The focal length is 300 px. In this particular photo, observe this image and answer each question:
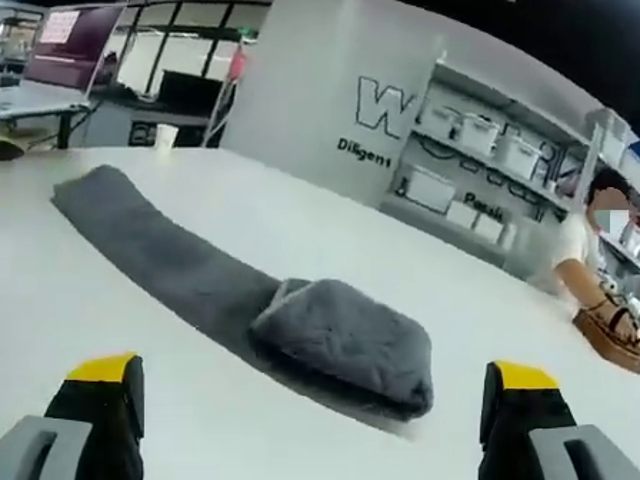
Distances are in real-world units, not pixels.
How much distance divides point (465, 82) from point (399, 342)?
95.60 inches

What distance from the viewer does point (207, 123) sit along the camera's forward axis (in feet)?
8.829

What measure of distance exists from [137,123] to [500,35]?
131.25 inches

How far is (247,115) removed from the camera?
111.21 inches

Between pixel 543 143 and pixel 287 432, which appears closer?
pixel 287 432

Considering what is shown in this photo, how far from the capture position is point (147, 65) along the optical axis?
3524 mm

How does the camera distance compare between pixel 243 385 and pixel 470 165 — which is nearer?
pixel 243 385

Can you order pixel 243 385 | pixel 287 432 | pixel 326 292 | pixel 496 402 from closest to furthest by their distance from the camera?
pixel 496 402
pixel 287 432
pixel 243 385
pixel 326 292

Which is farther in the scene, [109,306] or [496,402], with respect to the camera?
[109,306]

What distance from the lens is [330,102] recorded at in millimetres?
2658

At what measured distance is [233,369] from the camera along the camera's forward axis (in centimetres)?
23.7

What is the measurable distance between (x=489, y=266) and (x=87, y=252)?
3.944 ft

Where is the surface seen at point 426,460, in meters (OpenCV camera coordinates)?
(0.095, 0.193, 0.200)

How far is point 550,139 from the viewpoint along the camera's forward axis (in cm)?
211.0

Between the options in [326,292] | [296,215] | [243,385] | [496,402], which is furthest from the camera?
[296,215]

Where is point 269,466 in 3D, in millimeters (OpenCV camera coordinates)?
(-32, 156, 163)

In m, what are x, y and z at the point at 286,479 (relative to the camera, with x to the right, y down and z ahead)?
(-0.020, 0.163, 0.157)

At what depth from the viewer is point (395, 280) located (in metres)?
0.566

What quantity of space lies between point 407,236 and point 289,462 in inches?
34.08

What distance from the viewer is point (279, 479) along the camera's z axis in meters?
0.155

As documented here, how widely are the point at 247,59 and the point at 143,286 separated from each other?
307.3 centimetres

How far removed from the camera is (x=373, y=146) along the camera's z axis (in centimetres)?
268.1

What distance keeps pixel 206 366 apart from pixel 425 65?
9.646 feet
